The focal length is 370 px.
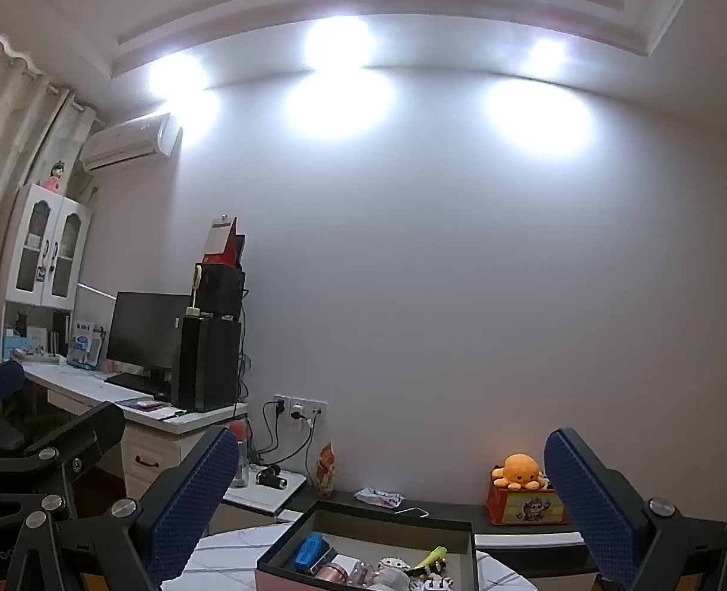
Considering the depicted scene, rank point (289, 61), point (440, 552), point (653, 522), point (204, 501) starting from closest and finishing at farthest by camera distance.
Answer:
1. point (653, 522)
2. point (204, 501)
3. point (440, 552)
4. point (289, 61)

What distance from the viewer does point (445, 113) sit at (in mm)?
1655

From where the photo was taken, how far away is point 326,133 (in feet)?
5.68

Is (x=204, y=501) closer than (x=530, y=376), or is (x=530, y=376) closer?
(x=204, y=501)

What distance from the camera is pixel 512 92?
5.340 ft

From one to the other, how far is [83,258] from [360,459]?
2.16m

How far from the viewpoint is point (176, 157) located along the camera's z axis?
189.3cm

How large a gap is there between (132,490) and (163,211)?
146.4 cm

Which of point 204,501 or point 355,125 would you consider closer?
point 204,501

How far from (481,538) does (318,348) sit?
101.1 centimetres

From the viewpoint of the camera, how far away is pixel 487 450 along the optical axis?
137.6cm

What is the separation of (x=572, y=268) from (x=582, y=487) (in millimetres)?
1619

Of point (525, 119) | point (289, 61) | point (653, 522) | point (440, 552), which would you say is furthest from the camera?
point (289, 61)

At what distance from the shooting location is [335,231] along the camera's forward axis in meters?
1.63

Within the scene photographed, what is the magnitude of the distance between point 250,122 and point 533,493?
224.5 centimetres

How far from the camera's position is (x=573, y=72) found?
147.3cm

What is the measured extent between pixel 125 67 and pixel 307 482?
2.64m

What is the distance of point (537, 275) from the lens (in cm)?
146.0

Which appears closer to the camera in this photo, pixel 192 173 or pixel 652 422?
pixel 652 422

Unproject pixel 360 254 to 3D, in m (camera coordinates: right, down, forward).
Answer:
(-0.013, -0.178, 1.593)

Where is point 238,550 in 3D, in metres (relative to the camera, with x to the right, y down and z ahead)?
(-0.202, 0.384, 0.440)

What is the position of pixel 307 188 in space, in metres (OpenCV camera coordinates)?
(-0.271, -0.512, 1.691)

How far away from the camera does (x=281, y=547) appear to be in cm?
42.0
